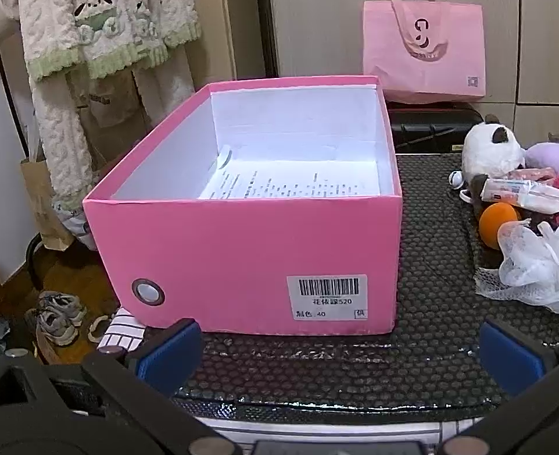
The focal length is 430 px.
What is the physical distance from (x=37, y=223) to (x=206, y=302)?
140.2cm

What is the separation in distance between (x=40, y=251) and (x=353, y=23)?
4.583 feet

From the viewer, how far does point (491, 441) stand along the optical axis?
0.06m

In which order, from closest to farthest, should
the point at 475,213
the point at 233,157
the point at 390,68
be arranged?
the point at 475,213 < the point at 233,157 < the point at 390,68

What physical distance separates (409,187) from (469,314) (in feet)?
0.67

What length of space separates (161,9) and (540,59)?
1.11 metres

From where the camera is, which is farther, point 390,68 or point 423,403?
point 390,68

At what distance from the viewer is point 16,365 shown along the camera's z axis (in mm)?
85

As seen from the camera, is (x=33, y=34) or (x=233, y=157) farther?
(x=33, y=34)

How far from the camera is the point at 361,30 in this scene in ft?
3.57

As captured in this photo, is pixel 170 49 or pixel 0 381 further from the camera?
pixel 170 49

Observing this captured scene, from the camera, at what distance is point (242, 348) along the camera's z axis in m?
0.30

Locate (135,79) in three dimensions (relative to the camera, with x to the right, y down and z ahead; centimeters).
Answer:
(-45.4, -44.8, 123.0)

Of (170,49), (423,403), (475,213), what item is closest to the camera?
(423,403)

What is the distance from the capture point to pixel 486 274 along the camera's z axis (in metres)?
0.31

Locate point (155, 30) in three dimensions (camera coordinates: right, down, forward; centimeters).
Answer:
(-36.0, -54.2, 109.1)

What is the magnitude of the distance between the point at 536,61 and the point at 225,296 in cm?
120.3

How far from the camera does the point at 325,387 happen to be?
25.8 cm

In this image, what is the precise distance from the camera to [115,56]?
94.6cm

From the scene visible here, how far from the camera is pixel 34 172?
4.288ft

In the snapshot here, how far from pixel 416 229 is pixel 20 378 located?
1.203 ft

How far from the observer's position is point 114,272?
0.29 meters

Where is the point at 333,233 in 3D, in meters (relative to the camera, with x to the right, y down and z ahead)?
(0.031, 0.003, 0.247)
